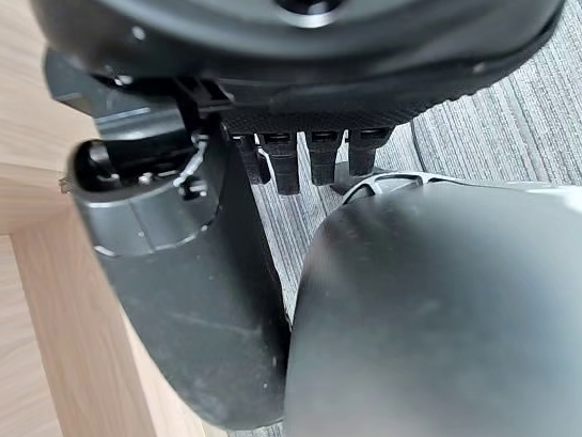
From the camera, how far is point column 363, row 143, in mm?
115 millimetres.
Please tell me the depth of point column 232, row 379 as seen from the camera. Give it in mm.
88 millimetres.
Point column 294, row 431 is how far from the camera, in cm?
7.1 centimetres.
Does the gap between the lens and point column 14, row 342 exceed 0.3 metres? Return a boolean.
True
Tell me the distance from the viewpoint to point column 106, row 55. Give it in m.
0.053 metres.
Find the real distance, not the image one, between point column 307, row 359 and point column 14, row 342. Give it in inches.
31.4 inches.
